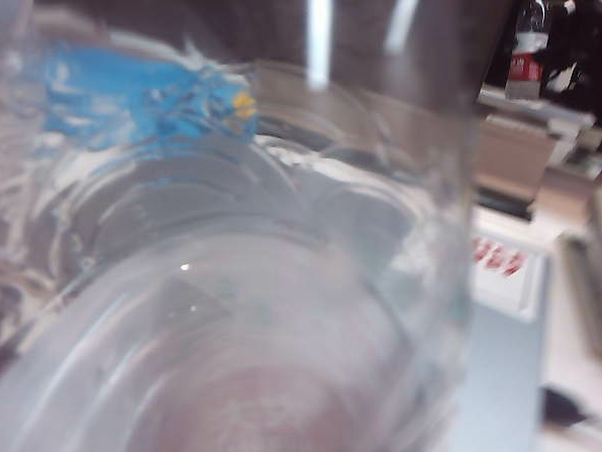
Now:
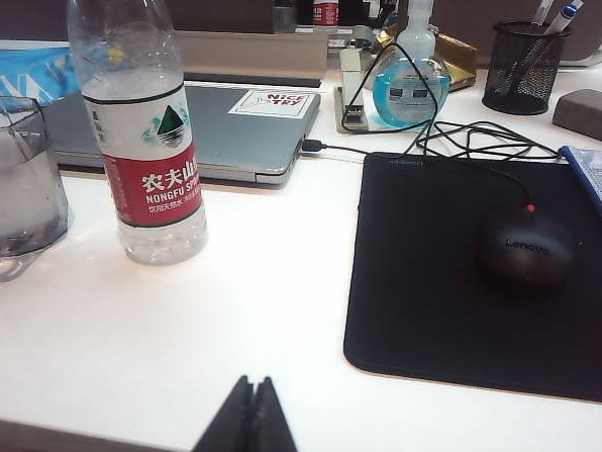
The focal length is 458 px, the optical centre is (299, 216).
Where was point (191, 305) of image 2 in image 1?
out of view
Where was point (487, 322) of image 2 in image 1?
out of view
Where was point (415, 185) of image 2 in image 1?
out of view
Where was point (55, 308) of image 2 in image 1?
out of view
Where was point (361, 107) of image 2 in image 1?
out of view
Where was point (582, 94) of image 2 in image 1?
out of view
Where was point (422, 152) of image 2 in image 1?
out of view
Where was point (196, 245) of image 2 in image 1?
out of view
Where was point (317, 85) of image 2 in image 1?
[528, 215]
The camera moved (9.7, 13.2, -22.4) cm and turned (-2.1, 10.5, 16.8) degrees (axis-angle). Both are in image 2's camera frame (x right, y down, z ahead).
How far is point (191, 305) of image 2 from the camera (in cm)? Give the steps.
Same point in image 1: out of view, so can't triangulate
Depth by eye ≈ 30.6 cm
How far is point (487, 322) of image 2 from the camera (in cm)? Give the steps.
Same point in image 1: out of view, so can't triangulate
Depth by eye ≈ 28.6 cm
